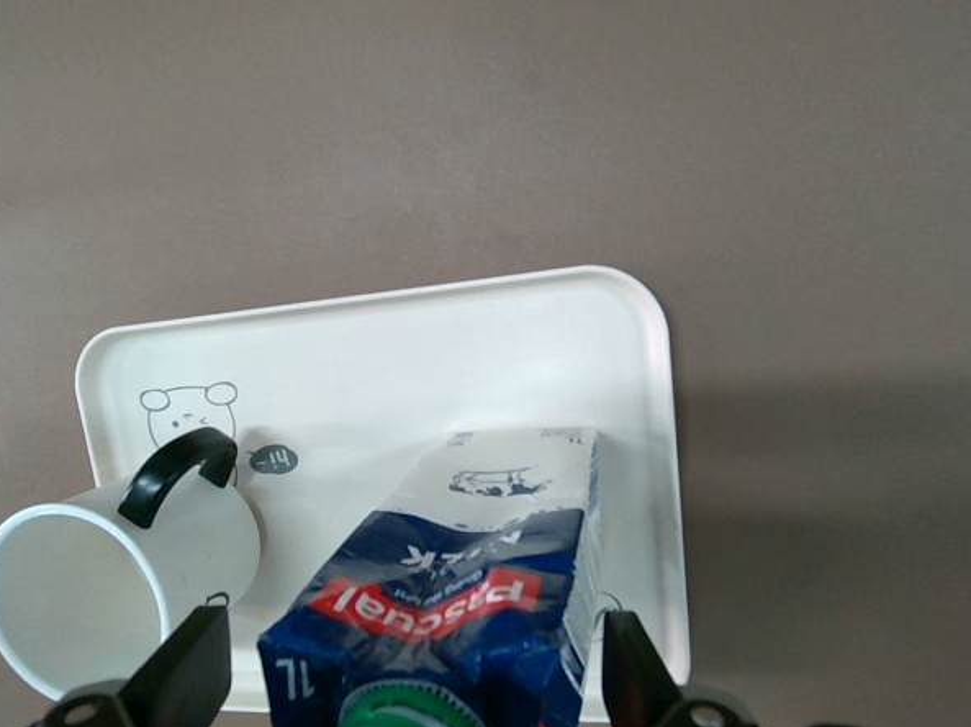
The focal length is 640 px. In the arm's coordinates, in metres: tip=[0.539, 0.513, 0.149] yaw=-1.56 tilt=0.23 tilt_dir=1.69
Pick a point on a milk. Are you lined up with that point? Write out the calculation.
Milk: pixel (460, 605)
Spot straight below the gripper: (422, 626)
Error right in the image ~ 0.013 m
Error up in the image ~ 0.015 m
Image right, in the arm's axes = (cos(yaw), sin(yaw)) = (cos(-1.56), sin(-1.56)) = (0.011, -1.000)
Image up, in the arm's axes = (-sin(yaw), cos(yaw)) = (1.000, 0.011)
Move = error right * image right + error up * image up = 0.013 * (0.011, -1.000) + 0.015 * (1.000, 0.011) = (0.015, -0.013) m
Goal = tip + move = (0.539, 0.513) + (0.015, -0.013) = (0.554, 0.500) m
Length of the move = sqrt(0.015**2 + (-0.013)**2) = 0.01985 m
Lined up (within 0.02 m)? 0.01985 < 0.02, so yes
